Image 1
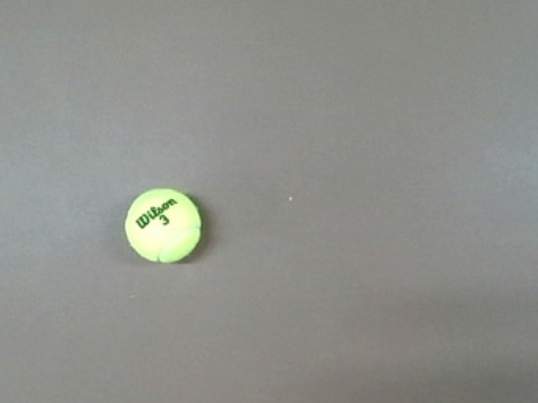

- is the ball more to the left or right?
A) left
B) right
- A) left
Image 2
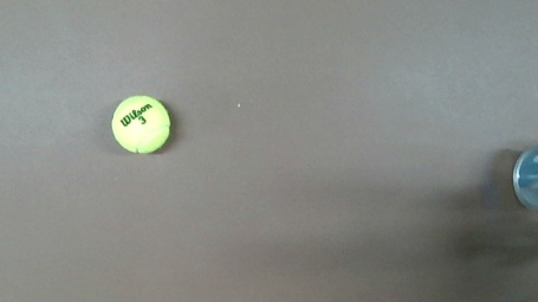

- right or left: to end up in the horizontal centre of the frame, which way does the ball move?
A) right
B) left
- A) right
